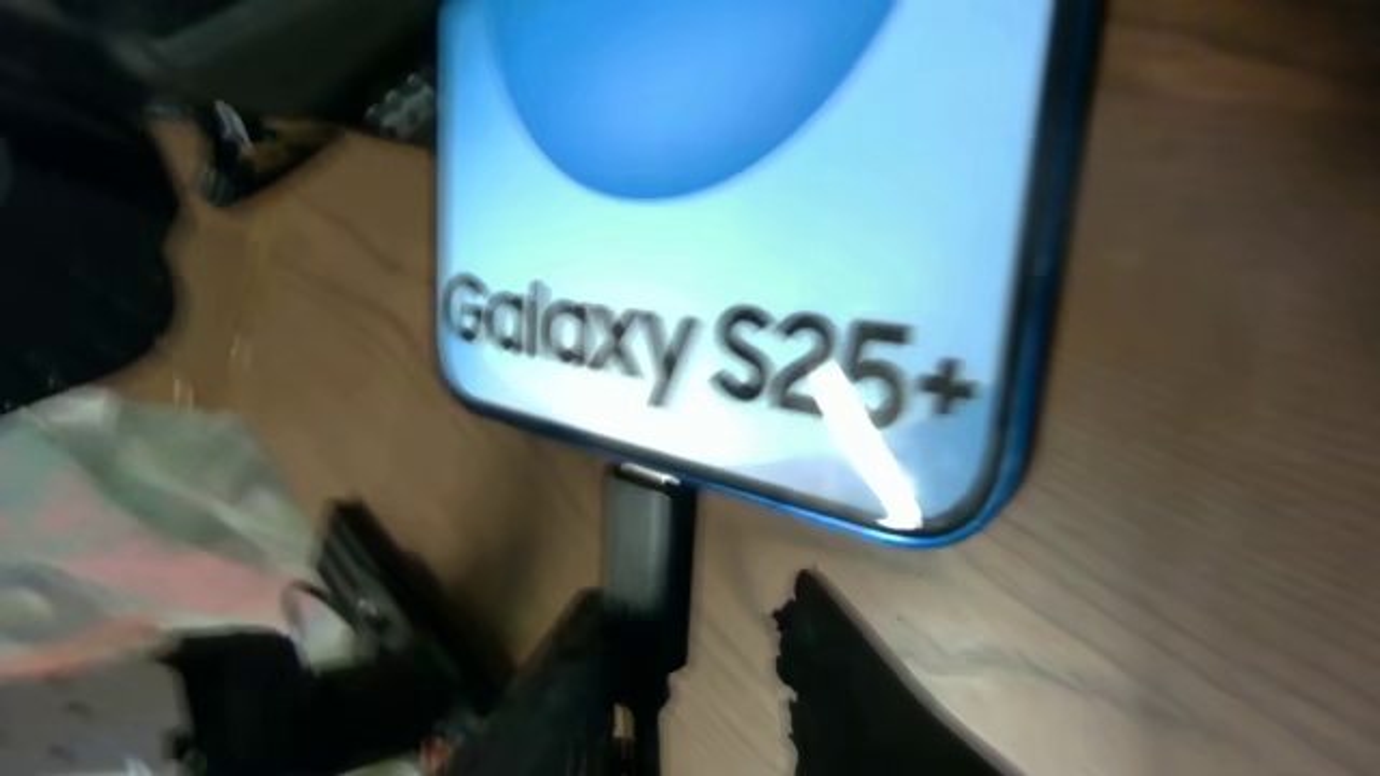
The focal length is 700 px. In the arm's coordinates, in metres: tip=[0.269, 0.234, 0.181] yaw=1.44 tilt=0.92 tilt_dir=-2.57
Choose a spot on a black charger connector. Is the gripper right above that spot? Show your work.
Black charger connector: pixel (643, 529)
Going straight down, the gripper lands at: (1041, 586)
Gap right in the picture ≈ 0.007 m (measured parallel to the ground, though from here the point appears left of the landing spot)
Gap up in the picture ≈ 0.014 m
Picture right, in the arm's axes = (cos(yaw), sin(yaw)) = (cos(1.44), sin(1.44)) = (0.130, 0.991)
Picture up, in the arm's axes = (-sin(yaw), cos(yaw)) = (-0.991, 0.130)
Move = gap right * picture right + gap up * picture up = 0.007 * (0.130, 0.991) + 0.014 * (-0.991, 0.130) = (-0.013, 0.009) m
New position = tip + move = (0.269, 0.234) + (-0.013, 0.009) = (0.256, 0.243) m
Distance to move = sqrt((-0.013)^2 + 0.009^2) = 0.016 m
Lined up (within 0.02 m)? 0.016 < 0.02, so yes
